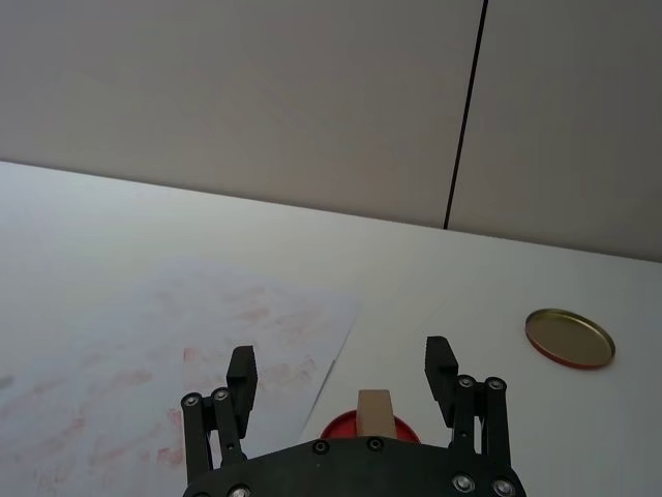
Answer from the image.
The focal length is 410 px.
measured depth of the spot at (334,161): 19.2 in
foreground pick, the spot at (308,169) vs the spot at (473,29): the spot at (473,29)
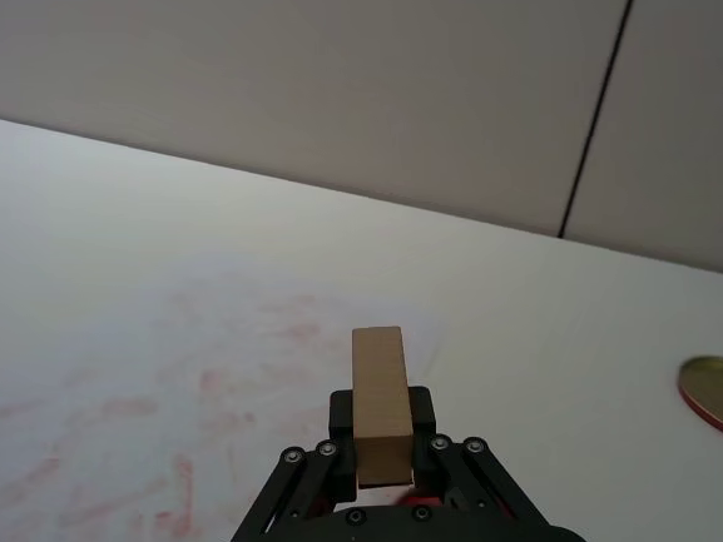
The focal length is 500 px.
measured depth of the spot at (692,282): 15.1 in
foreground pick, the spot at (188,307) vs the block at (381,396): the block at (381,396)
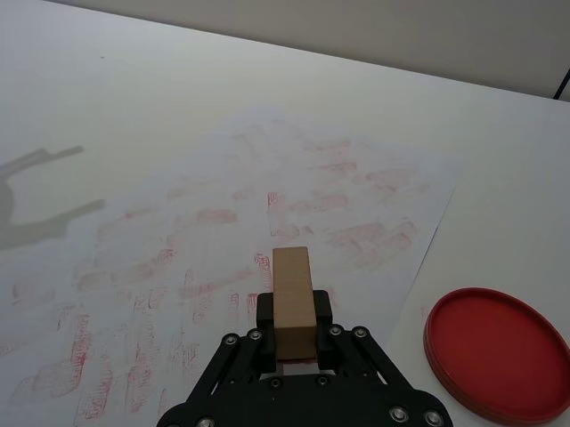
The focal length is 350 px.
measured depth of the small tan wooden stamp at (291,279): 6.6 in
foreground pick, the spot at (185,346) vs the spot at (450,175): the spot at (185,346)
